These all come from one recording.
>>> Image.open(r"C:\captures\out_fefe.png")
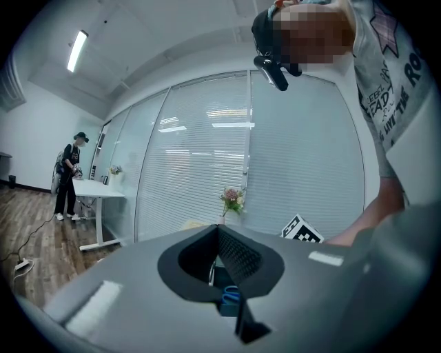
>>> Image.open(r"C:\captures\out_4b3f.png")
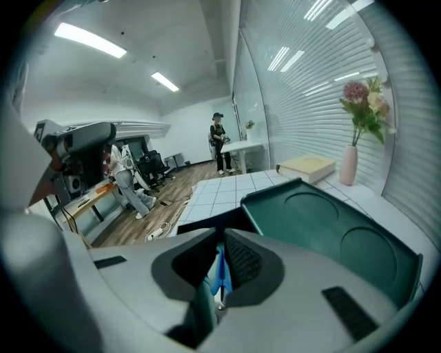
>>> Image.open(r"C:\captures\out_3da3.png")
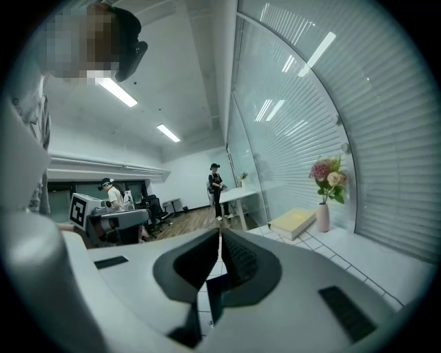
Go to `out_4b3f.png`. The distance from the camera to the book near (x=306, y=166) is 31.0cm.
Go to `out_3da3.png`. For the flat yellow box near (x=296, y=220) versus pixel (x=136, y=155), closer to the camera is the flat yellow box near (x=296, y=220).
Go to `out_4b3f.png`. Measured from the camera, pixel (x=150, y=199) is 194.9cm away.
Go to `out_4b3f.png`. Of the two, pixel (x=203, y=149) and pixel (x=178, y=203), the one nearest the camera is pixel (x=178, y=203).
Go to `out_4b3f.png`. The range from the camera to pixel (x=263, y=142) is 132.3cm.
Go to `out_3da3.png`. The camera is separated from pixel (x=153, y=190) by 376.3cm.
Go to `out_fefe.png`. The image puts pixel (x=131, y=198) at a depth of 102.8cm.
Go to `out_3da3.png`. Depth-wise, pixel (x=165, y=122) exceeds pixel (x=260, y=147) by 211.3cm.
